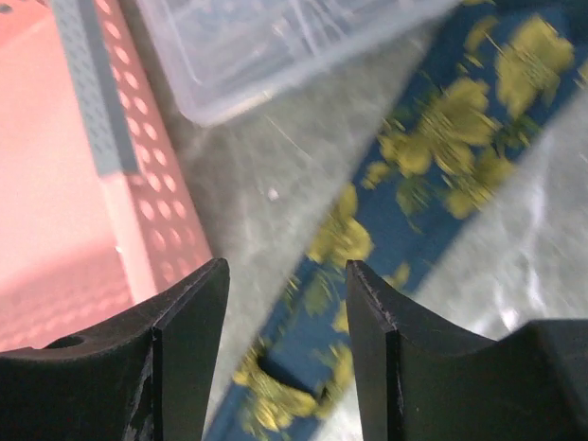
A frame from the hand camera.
- How far is the spot at pixel (61, 24) from me, looking through this camera?
A: 10.6 centimetres
B: 7.1 centimetres
C: 15.8 centimetres
- C
- Checking: how far is the spot at pixel (148, 57) from the spot at pixel (211, 318)?
A: 17.8 centimetres
B: 6.9 centimetres
C: 11.1 centimetres
- A
- Find the depth of the spot at pixel (300, 212).
A: 59.3 centimetres
B: 36.2 centimetres
C: 22.0 centimetres
D: 97.3 centimetres
- C
- Assess if the spot at pixel (209, 316) is at a larger distance from the camera than the spot at pixel (148, 57).
A: Yes
B: No
- B
- The spot at pixel (211, 318) is it farther from camera than the spot at pixel (265, 342)?
A: No
B: Yes
- A
- Estimate the distance between the camera and the spot at pixel (70, 32).
A: 27.5 centimetres
B: 15.7 centimetres
- B
